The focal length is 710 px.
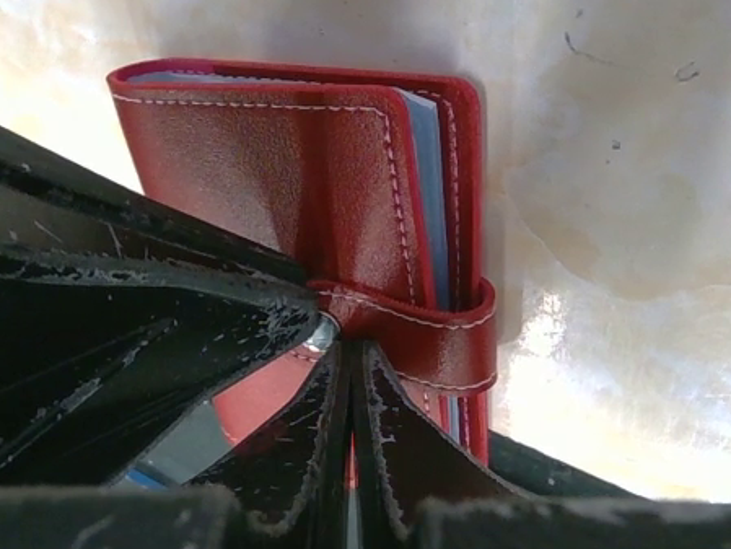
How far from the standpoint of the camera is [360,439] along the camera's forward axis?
0.309ft

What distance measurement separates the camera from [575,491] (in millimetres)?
169

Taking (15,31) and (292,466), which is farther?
(15,31)

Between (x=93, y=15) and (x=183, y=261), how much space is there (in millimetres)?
84

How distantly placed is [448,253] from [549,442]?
0.06m

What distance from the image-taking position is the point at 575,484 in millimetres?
168

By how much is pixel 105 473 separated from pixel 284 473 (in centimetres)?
5.1

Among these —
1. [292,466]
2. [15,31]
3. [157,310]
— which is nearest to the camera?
[292,466]

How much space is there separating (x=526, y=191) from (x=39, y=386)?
87 millimetres

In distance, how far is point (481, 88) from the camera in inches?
4.82

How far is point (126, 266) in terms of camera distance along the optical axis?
94mm

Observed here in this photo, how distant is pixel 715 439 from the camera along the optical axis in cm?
13.8

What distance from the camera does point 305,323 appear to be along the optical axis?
5.45 inches

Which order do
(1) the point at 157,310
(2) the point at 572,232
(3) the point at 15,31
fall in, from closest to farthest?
(1) the point at 157,310
(2) the point at 572,232
(3) the point at 15,31

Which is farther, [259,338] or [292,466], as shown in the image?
[259,338]

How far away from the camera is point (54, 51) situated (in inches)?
6.73

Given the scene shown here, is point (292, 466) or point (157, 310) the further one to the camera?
point (157, 310)

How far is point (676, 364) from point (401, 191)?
0.206 ft

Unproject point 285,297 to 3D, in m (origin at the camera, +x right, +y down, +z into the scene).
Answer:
(-0.014, 0.004, 0.128)

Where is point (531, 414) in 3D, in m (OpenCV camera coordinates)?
(0.037, 0.031, 0.159)

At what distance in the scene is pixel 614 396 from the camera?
145 millimetres

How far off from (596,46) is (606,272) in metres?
0.04

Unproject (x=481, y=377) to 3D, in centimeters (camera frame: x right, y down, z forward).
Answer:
(2.3, 2.0, 14.1)
